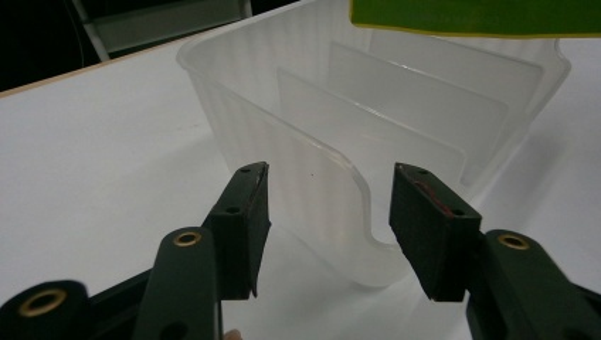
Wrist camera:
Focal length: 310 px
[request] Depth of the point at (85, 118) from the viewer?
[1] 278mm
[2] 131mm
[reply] 1
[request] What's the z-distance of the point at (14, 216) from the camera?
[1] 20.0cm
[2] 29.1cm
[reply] 1
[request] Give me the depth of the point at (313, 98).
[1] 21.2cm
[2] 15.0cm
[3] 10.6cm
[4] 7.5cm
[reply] 1
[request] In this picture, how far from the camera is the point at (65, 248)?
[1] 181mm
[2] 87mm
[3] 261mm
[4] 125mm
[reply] 1
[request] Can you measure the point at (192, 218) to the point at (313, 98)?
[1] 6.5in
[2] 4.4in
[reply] 2
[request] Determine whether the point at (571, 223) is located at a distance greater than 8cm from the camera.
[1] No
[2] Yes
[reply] 2
